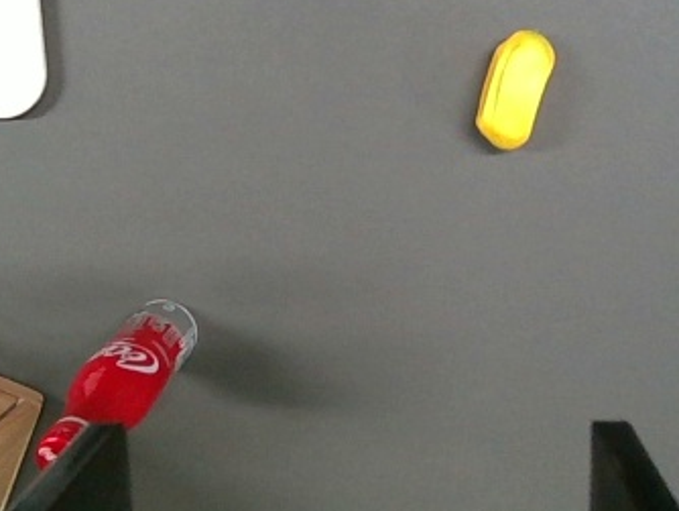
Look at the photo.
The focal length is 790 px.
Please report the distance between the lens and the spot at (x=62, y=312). 0.636 m
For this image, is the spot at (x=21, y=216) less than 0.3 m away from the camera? No
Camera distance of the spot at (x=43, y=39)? 0.570 m
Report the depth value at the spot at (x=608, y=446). 0.129 m
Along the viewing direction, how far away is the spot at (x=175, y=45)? 0.564 m
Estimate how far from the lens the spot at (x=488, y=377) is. 0.625 m
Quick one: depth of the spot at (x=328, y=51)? 0.556 m
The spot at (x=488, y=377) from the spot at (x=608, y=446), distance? 0.506 m
